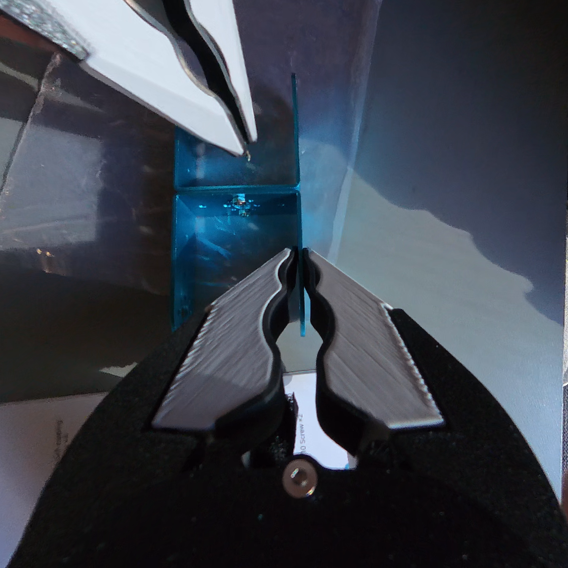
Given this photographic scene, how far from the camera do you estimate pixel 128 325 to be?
0.514ft

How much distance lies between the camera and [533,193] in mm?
156

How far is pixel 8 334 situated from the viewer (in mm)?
159

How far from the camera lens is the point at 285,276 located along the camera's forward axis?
0.374ft

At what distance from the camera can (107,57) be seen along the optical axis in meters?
0.10

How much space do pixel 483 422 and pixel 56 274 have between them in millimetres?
188

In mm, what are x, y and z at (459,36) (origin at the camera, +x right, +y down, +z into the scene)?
(104, -146, 171)

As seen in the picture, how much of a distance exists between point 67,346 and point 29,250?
0.05m

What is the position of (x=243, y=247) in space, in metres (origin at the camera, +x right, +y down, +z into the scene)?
(-0.020, -0.019, 0.157)

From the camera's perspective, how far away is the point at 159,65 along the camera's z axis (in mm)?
105

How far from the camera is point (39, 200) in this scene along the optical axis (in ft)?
0.55

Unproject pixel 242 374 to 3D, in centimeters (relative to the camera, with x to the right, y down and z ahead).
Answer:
(-1.0, 2.2, 7.6)

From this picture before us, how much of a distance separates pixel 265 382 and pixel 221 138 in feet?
0.35

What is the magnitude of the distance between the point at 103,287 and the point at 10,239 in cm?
5.4

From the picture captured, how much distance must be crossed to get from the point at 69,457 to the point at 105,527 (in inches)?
0.76

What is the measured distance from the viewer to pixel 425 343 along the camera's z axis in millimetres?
81

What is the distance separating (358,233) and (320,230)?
20 millimetres

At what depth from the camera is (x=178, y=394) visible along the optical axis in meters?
0.07
